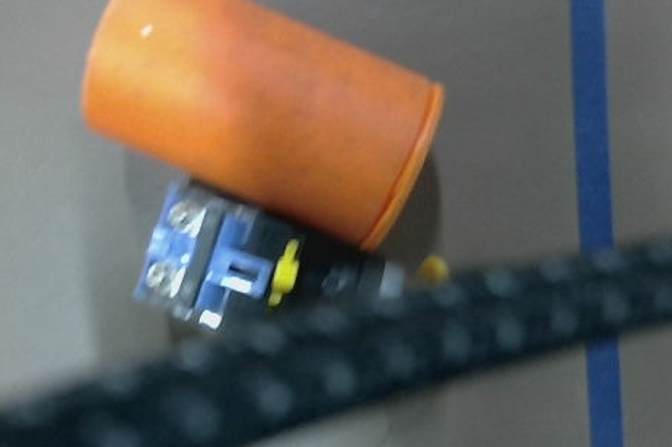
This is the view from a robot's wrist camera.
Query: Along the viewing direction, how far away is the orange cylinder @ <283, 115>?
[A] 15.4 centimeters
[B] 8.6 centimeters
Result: A
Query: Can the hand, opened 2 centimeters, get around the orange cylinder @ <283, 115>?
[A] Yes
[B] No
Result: B
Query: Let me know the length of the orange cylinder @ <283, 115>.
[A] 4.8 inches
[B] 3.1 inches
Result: B
